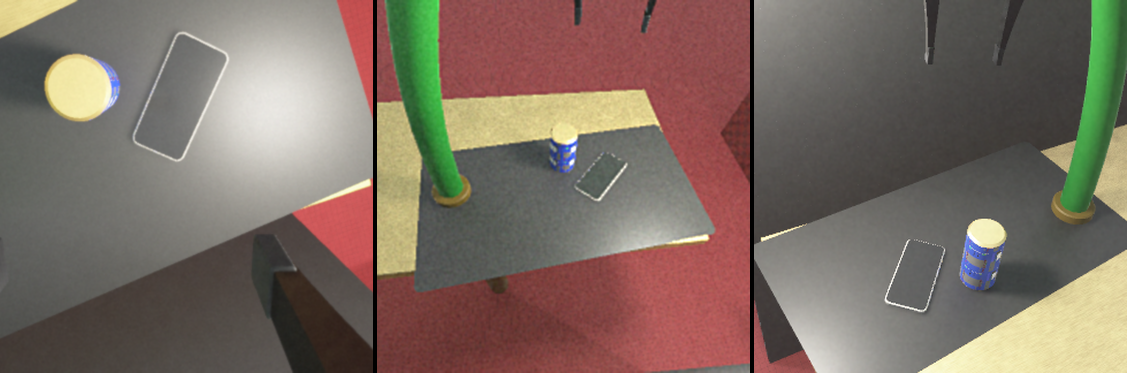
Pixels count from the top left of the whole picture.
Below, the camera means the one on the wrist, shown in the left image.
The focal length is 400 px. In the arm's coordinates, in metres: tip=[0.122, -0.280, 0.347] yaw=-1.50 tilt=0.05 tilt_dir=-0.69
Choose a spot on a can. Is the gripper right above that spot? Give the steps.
Can: at (81, 87)
Spot straight below the gripper: (146, 126)
Offset right in the image ≈ -0.062 m
Offset up in the image ≈ 0.053 m
Image right, in the arm's axes = (cos(yaw), sin(yaw)) = (cos(-1.50), sin(-1.50)) = (0.071, -0.997)
Image up, in the arm's axes = (-sin(yaw), cos(yaw)) = (0.997, 0.071)
Move = offset right × image right + offset up × image up = -0.062 × (0.071, -0.997) + 0.053 × (0.997, 0.071) = (0.048, 0.066) m
New position = tip + move = (0.122, -0.280) + (0.048, 0.066) = (0.170, -0.214) m
Distance to move = √(0.048² + 0.066²) = 0.082 m
Lined up (within 0.02 m)? 0.082 ≥ 0.02, so no
